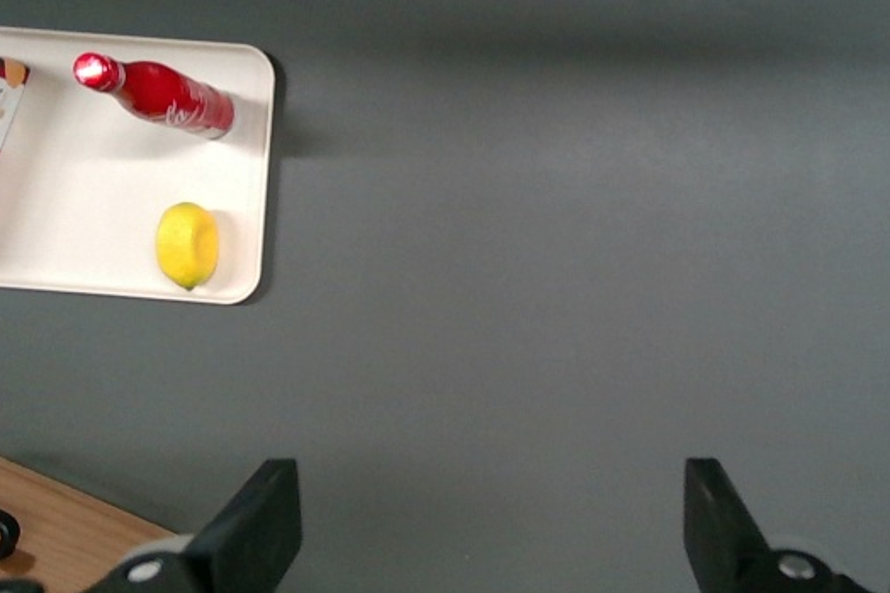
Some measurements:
Does the bottle span more than 0.03 m in width? Yes or no?
=> Yes
Keeping the camera still, which direction would the bottle have to move to be centred left-to-right in the image? Answer left or right.
=> right
Hey, how would you shift the tray at <89, 175> so it ends up where the bottle at <153, 92> is? Use the camera's left/right, up/down and forward/back. Measure in metres.
=> right: 0.143, then up: 0.055, then back: 0.132
